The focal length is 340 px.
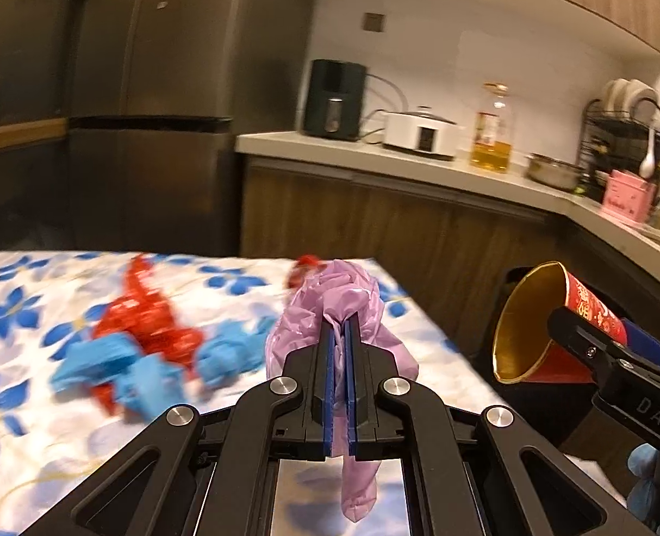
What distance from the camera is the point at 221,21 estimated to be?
0.63 m

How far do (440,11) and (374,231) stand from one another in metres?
1.04

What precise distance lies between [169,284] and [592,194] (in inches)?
59.14

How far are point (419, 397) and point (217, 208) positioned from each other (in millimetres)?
885

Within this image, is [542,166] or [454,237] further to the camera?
[542,166]

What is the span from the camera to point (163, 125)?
77.8cm

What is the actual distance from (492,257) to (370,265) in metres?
0.51

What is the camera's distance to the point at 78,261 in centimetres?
40.3

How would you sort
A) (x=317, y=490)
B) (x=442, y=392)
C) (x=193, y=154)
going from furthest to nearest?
(x=193, y=154) > (x=442, y=392) > (x=317, y=490)

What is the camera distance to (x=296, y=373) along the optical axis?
92 mm

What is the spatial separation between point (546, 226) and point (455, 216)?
11.44 inches

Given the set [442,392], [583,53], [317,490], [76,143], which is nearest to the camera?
[317,490]

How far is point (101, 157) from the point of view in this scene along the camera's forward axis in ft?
2.81

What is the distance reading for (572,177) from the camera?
38.96 inches

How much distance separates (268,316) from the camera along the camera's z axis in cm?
37.8

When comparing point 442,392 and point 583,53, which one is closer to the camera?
point 442,392

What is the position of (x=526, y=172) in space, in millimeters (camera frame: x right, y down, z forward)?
(824, -386, 1172)

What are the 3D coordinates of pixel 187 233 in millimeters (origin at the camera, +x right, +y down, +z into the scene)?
(-413, -94, 898)

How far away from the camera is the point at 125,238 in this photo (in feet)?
3.13

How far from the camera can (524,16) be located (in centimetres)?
92.1

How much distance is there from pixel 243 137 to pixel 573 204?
0.94 m

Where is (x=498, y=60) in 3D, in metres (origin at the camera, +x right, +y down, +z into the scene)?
(0.721, -0.874, 1.073)

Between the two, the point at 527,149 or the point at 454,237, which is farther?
the point at 527,149
